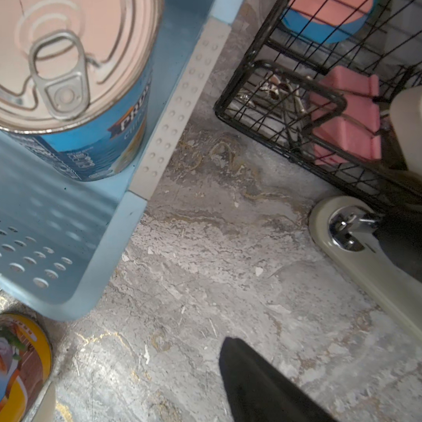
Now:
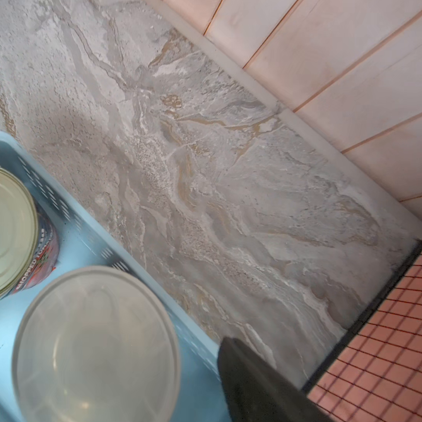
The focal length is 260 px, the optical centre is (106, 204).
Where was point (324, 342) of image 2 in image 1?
out of view
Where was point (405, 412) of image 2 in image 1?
out of view
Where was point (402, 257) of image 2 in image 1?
out of view
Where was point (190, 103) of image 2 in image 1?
out of view
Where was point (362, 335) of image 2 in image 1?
out of view
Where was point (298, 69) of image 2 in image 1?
out of view
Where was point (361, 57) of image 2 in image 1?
out of view
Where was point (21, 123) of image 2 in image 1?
out of view
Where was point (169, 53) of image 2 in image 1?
out of view
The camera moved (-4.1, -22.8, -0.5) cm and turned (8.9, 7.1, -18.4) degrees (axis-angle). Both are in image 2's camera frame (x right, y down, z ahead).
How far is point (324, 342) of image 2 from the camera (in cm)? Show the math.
Match in image 1: out of view, so can't triangulate
Depth by eye ≈ 24.2 cm
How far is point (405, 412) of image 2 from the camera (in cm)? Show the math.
Match in image 1: out of view, so can't triangulate
Depth by eye ≈ 17.8 cm
